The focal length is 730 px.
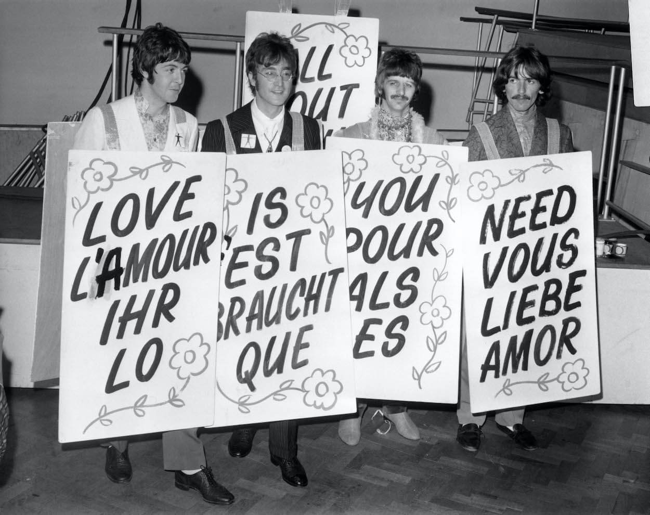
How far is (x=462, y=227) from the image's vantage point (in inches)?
102

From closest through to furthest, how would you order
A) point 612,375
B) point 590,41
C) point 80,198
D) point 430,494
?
point 80,198
point 430,494
point 612,375
point 590,41

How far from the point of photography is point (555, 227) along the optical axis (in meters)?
2.64

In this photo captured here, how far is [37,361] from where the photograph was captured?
2619 mm

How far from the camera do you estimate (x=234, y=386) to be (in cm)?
241

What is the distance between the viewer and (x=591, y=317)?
272 cm

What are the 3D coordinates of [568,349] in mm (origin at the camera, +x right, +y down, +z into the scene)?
(907, 342, 2721)

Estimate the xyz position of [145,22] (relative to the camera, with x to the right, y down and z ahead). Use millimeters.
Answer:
(-1507, -1970, 6117)

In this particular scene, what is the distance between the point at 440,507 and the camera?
2.52m

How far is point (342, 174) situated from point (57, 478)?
1483 mm

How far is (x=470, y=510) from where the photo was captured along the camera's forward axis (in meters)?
2.51

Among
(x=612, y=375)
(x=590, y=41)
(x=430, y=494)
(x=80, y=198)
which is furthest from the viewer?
(x=590, y=41)

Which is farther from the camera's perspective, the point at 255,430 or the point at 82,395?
the point at 255,430

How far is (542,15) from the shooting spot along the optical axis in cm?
646

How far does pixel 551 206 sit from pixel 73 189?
64.3 inches

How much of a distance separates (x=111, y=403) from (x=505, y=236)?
1454 mm

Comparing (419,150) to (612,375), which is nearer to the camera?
(419,150)

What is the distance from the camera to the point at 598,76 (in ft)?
18.8

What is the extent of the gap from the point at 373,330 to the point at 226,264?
0.59 m

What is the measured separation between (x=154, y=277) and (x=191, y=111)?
4184mm

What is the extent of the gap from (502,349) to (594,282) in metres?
0.43

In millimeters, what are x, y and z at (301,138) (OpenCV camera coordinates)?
(-84, -423, 2596)
